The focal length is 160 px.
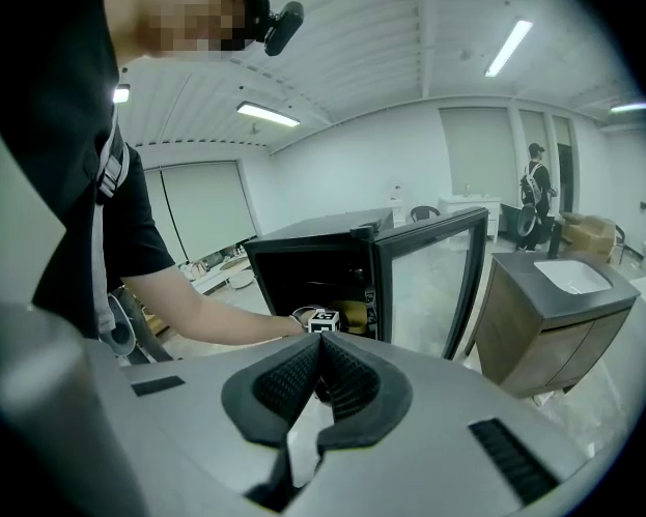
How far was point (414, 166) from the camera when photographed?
8.675 ft

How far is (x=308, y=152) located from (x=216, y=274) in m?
3.499

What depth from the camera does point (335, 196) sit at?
3.678 meters

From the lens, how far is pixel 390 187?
302.7 centimetres

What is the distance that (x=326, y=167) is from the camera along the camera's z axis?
3468 mm

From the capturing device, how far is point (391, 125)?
2.489 m

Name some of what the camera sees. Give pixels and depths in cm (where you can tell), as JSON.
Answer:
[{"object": "person", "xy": [533, 194]}, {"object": "sink", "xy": [574, 277]}, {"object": "container", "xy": [354, 315]}, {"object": "open fridge", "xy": [305, 264], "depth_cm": 51.0}]

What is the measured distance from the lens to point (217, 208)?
9.749ft

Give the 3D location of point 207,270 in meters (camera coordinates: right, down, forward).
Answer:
(-2.357, 0.268, 2.817)

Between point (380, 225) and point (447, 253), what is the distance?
7.77 inches

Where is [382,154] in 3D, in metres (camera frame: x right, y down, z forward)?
(1.245, -2.183, 2.828)

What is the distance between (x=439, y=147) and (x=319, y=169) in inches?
106.28

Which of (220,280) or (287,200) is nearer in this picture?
(220,280)

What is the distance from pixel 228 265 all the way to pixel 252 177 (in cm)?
222.1

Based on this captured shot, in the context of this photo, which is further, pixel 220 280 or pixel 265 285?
pixel 220 280

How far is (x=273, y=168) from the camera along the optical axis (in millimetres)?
3927

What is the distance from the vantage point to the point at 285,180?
4053 millimetres
